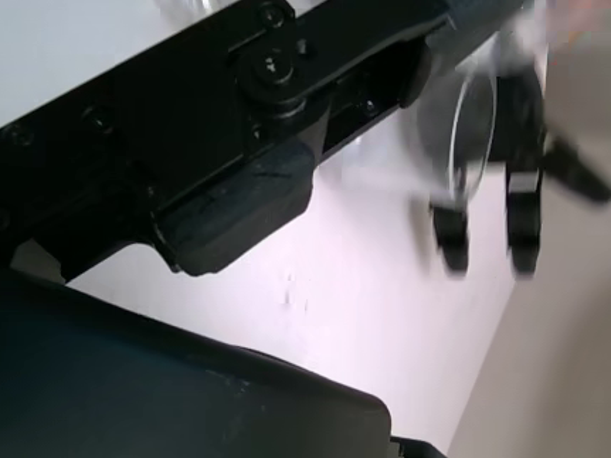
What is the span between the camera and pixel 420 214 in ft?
1.455

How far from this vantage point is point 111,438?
0.193ft

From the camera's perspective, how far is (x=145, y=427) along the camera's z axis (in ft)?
0.202

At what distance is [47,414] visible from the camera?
55 mm

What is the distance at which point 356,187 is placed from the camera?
345mm

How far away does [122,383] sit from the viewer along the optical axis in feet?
0.197

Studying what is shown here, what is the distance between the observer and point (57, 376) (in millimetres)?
56
